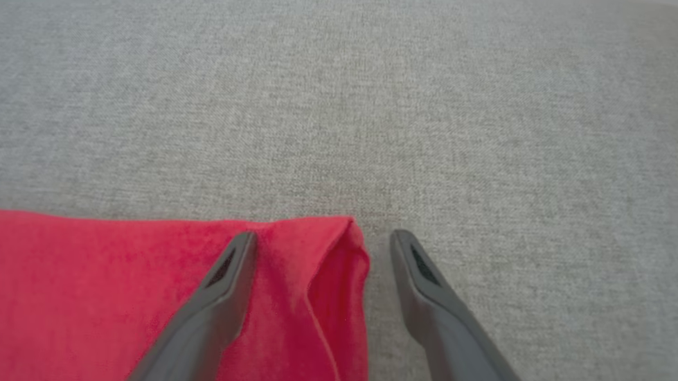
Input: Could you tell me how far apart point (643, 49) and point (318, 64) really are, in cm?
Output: 15.4 cm
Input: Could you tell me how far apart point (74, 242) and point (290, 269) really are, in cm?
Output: 6.6 cm
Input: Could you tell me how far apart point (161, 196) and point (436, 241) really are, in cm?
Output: 8.7 cm
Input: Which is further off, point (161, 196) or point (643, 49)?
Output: point (643, 49)
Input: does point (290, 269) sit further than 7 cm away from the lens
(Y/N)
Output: Y
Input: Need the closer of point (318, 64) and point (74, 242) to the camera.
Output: point (74, 242)
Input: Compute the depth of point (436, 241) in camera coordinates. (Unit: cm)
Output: 10.2 cm
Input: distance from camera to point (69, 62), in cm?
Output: 14.0 cm
